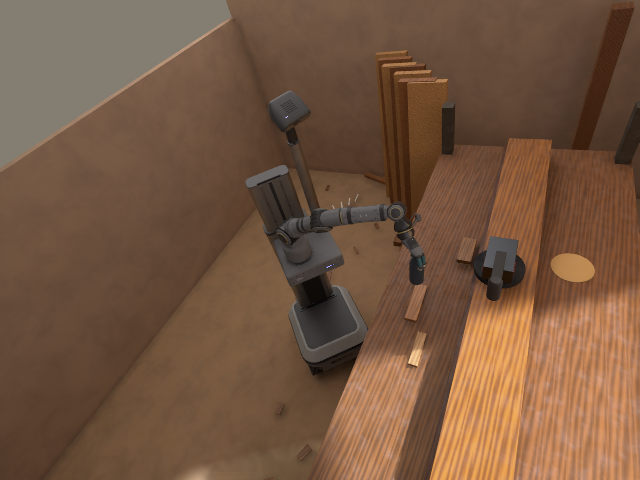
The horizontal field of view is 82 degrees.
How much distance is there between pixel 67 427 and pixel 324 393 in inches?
64.96

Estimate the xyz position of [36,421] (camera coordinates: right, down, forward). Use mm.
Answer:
(-1662, 1064, 2145)

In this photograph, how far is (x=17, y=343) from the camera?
1.993 meters

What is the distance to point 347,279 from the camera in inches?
108.68

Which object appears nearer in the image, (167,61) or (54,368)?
(54,368)

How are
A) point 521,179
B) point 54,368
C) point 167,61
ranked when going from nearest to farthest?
point 521,179 < point 54,368 < point 167,61

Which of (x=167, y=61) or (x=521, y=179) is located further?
(x=167, y=61)

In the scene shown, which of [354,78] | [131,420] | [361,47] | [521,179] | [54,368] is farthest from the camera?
[354,78]

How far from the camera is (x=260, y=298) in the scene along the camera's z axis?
9.278 feet

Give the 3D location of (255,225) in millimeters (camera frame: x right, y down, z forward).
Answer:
(-610, -137, 3462)

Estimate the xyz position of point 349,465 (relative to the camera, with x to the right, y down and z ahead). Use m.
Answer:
(0.095, 0.727, 1.179)

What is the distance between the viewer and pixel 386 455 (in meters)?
1.175

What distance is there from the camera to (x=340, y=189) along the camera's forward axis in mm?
3544

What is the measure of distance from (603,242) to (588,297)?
30.7 centimetres

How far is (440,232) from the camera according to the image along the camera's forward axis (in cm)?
177.4

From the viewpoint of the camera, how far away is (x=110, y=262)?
7.835ft

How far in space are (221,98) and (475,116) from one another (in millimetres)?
2004

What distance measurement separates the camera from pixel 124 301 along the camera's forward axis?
252.4 cm

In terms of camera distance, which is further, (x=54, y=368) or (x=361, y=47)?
(x=361, y=47)

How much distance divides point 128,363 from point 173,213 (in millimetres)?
1131

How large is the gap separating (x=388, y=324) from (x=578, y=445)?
0.689m

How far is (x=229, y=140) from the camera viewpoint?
3165 millimetres

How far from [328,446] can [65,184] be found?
1974 mm
